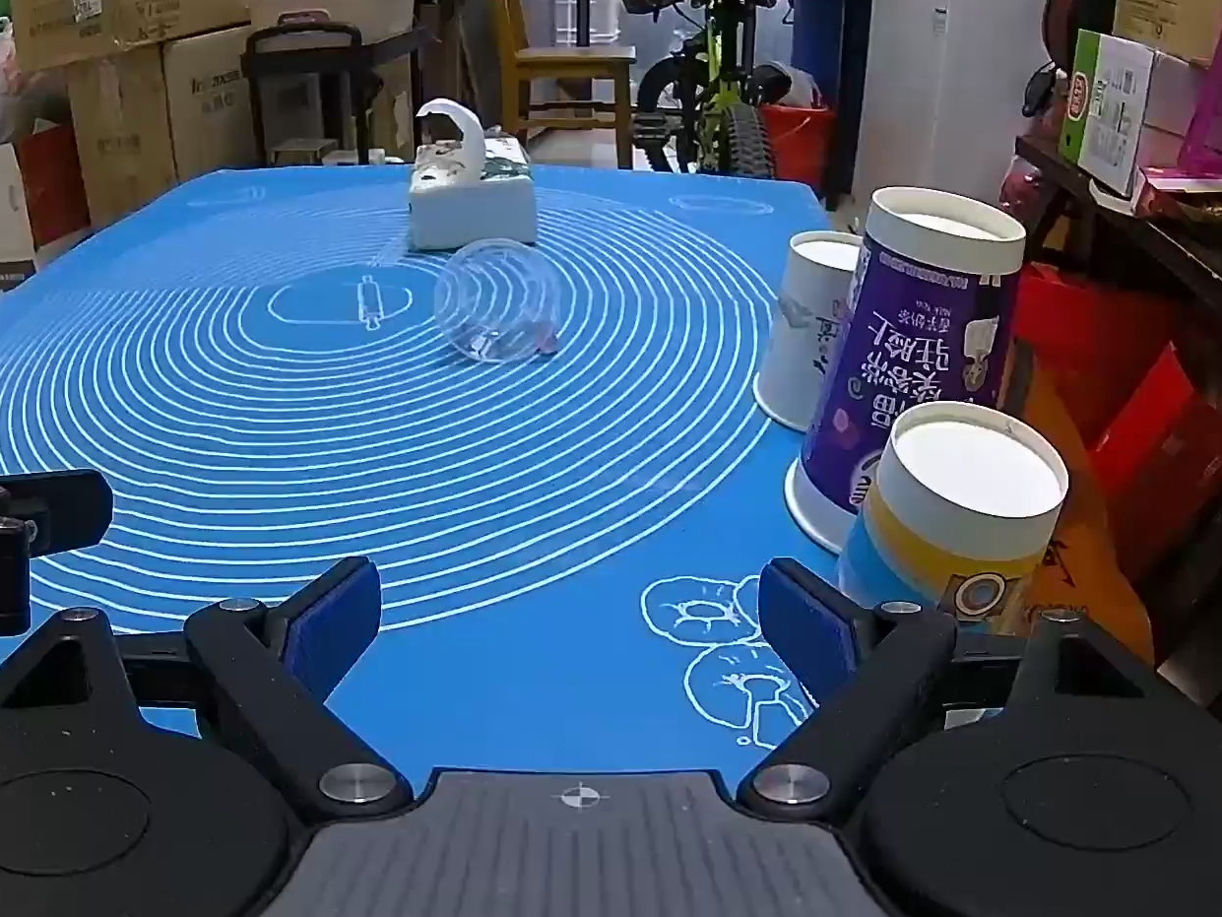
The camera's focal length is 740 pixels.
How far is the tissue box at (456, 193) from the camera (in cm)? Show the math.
True size ≈ 8.6 cm
Edges: (409, 197), (532, 188)
Size in pixels = sqrt((532 - 409)^2 + (197 - 188)^2) = 123 px
Distance from the camera = focal length * true size / size in pixels = 740 * 8.6 / 123 = 51.7 cm
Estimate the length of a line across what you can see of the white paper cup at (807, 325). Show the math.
True size ≈ 9.1 cm
Edges: (782, 423), (831, 232)
Size in pixels = sqrt((831 - 782)^2 + (423 - 232)^2) = 197 px
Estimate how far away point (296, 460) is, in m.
0.300
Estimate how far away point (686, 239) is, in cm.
53.5
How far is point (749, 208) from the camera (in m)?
0.612
